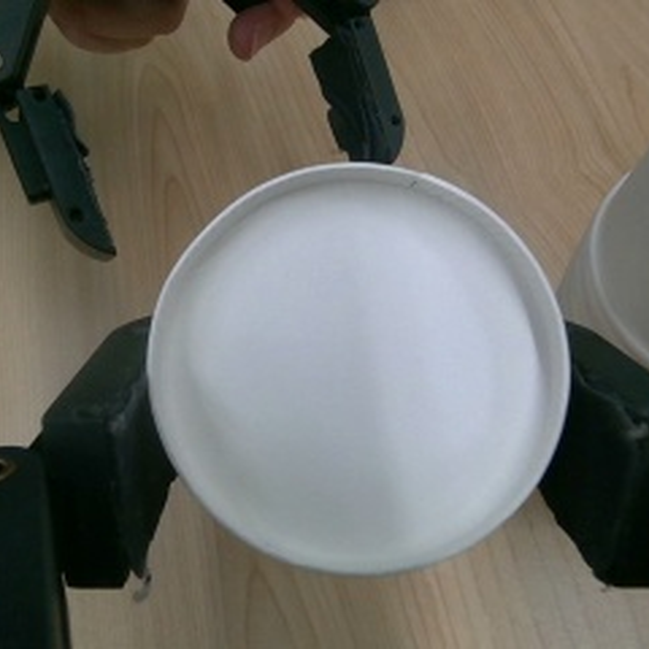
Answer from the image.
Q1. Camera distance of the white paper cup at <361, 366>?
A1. 7.7 centimeters

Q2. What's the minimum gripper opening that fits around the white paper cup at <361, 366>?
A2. 5.4 centimeters

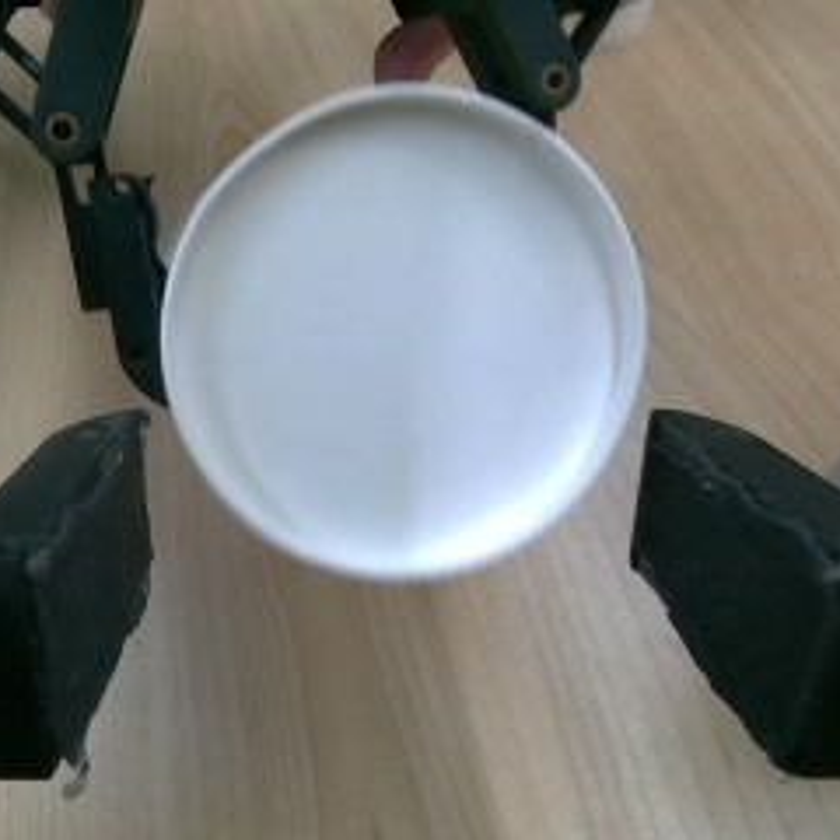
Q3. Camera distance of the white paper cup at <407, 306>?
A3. 12.2 centimeters

